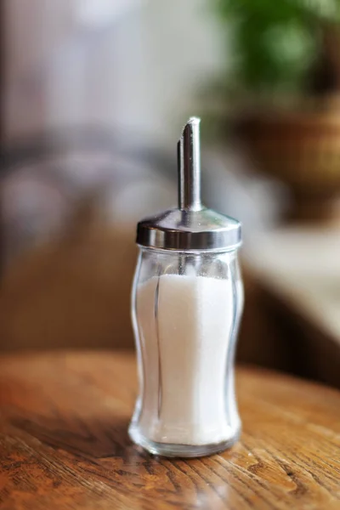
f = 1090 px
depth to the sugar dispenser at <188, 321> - 22.8 in
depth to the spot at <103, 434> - 24.0 in
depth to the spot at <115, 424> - 24.7 in
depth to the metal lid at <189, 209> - 22.8 in
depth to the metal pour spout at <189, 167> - 22.6 in
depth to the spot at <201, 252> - 22.3 in
